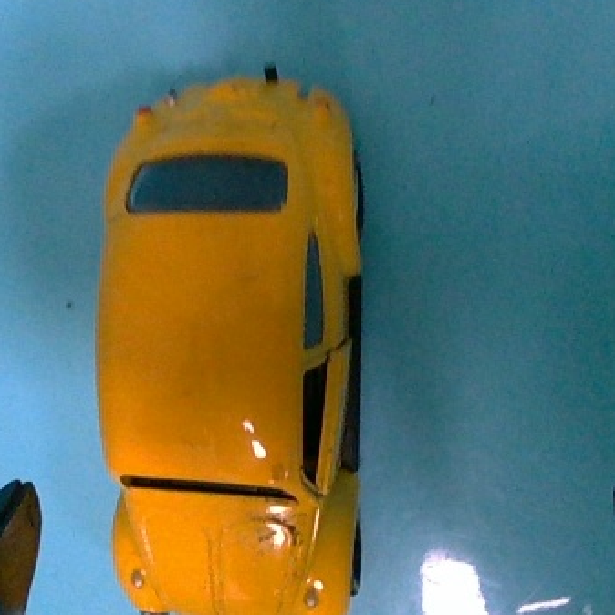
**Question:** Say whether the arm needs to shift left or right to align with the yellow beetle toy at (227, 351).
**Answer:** Left

